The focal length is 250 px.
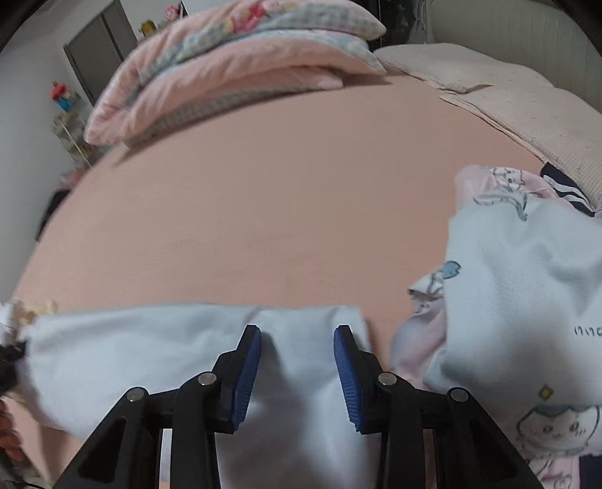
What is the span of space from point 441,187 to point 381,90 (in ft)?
1.194

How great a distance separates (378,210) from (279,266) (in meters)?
0.096

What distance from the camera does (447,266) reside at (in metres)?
0.080

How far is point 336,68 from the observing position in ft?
1.552

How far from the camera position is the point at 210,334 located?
0.398 feet

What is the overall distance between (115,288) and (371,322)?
0.932ft

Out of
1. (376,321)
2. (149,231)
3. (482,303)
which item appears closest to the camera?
(482,303)

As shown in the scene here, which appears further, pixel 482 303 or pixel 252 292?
pixel 252 292

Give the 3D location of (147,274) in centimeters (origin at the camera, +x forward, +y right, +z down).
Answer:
(23.0, -16.9, 2.9)

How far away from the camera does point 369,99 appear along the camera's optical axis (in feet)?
1.324

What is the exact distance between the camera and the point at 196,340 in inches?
4.73

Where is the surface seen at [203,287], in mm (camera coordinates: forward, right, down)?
(196, -83, 36)

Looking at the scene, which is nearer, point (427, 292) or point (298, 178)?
point (427, 292)

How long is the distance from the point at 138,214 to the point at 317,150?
29.4cm

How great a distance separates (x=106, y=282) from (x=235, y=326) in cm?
25.3

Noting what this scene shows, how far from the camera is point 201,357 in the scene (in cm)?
11.6

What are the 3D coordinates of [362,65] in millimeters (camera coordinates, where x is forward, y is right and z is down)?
(443, 139, -415)

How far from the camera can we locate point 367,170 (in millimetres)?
247

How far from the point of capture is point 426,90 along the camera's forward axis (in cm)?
41.2

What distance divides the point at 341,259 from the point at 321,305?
0.129 ft

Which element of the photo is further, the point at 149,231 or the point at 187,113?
the point at 187,113

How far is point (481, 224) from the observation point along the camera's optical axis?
0.241ft

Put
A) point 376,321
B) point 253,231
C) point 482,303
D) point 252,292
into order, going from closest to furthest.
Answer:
1. point 482,303
2. point 376,321
3. point 252,292
4. point 253,231
